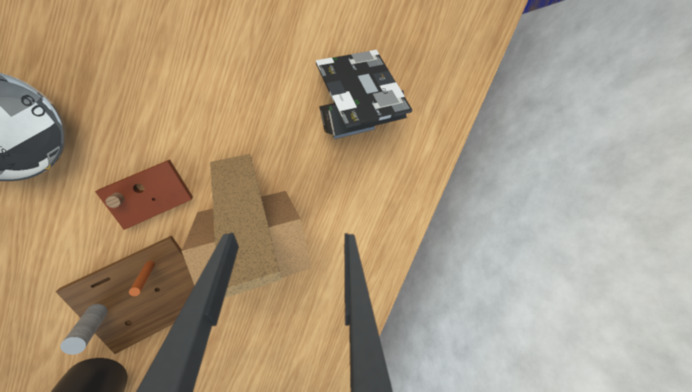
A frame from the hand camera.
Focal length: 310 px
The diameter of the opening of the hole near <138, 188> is 1.1 centimeters.
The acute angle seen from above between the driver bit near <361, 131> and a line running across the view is 11 deg.
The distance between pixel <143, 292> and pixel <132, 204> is 11.6 centimeters.
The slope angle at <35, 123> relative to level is 0 deg.
